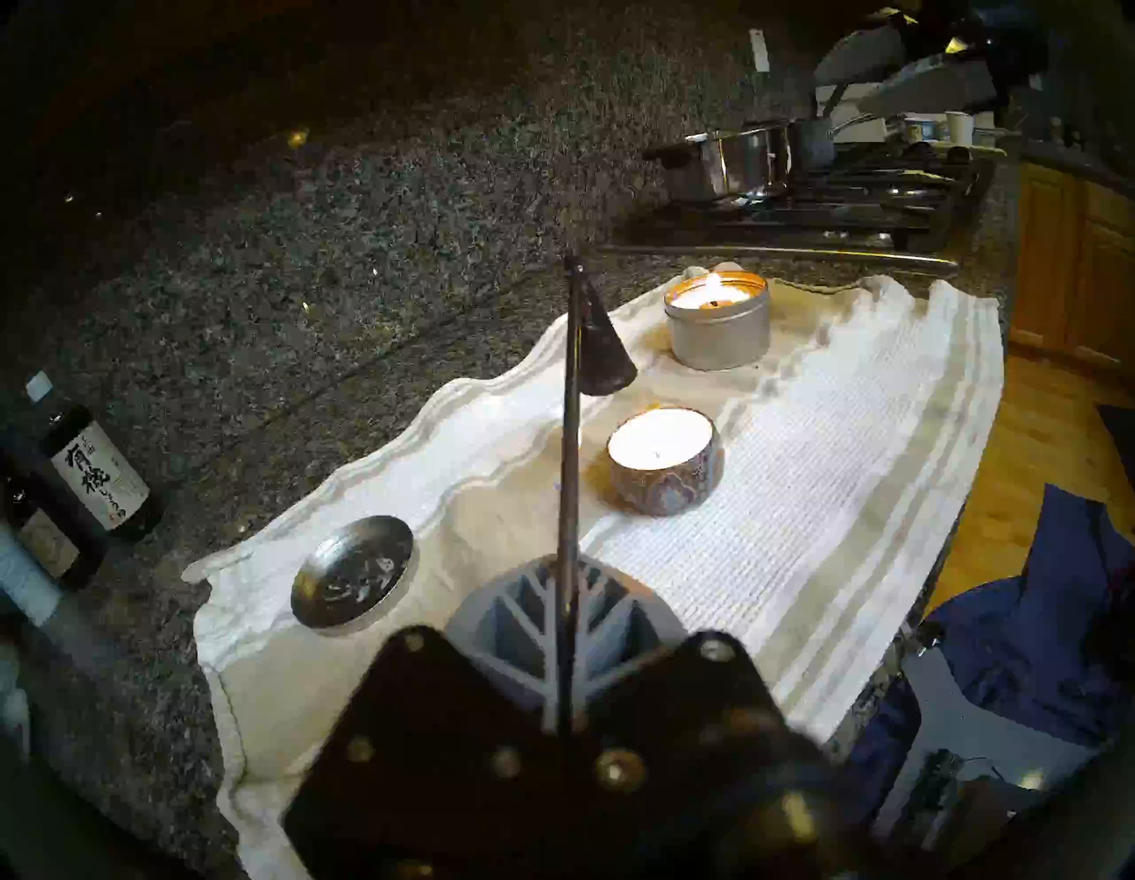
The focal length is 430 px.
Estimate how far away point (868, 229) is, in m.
0.445
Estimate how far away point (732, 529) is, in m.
0.210
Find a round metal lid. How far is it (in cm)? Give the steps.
Position in the image: (344, 585)
Edges: (295, 616), (413, 538)
Size in pixels = sqrt((413 - 295)^2 + (616 - 538)^2) = 141 px
Physical size ≈ 8.1 cm
Depth = focal length * physical size / size in pixels = 430 * 8.1 / 141 = 24.7 cm
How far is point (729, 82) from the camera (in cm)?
86.5
